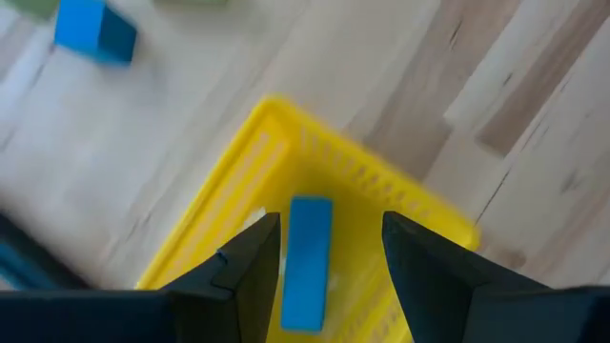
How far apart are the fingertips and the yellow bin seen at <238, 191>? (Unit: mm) approx. 80 millimetres
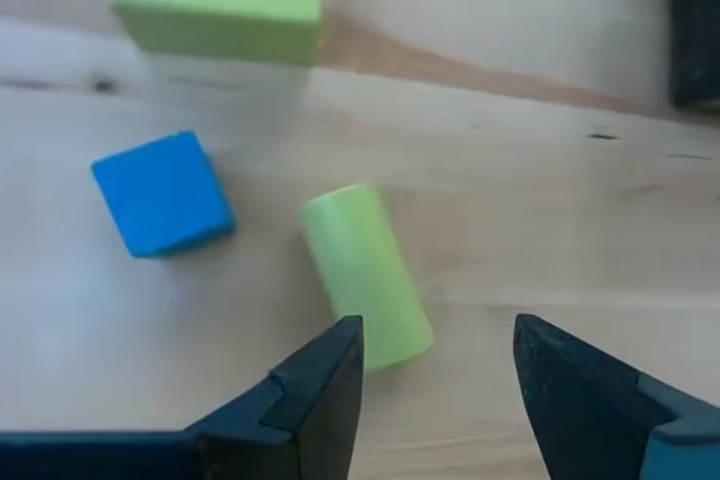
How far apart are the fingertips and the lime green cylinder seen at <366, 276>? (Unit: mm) approx. 49 millimetres
